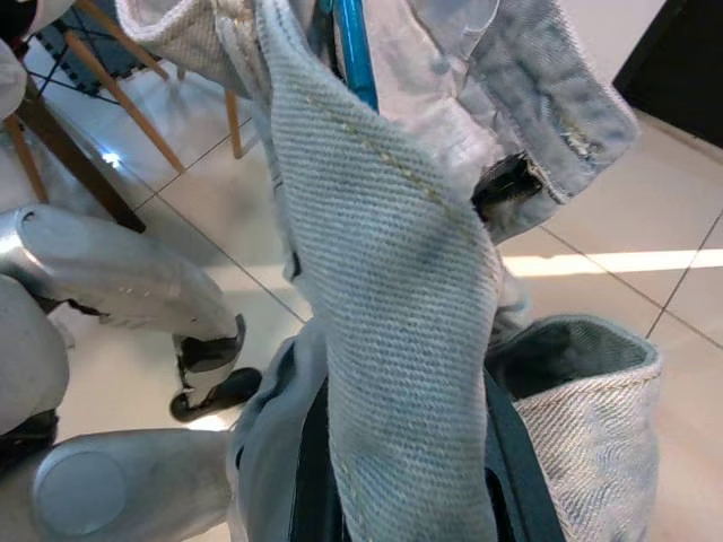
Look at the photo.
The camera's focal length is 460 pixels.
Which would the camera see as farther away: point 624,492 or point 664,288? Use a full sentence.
Looking at point 624,492 and point 664,288, the one further back is point 664,288.

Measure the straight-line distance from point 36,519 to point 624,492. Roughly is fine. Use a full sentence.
Between point 36,519 and point 624,492, the distance is 0.35 metres.

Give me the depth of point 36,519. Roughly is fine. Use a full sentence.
The scene depth at point 36,519 is 0.30 metres.

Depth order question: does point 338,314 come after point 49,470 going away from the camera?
No

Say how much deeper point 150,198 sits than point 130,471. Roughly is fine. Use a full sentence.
The distance from the camera to point 150,198 exceeds that to point 130,471 by 0.75 metres.

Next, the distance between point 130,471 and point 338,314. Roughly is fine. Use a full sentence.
The straight-line distance between point 130,471 and point 338,314 is 0.36 metres.

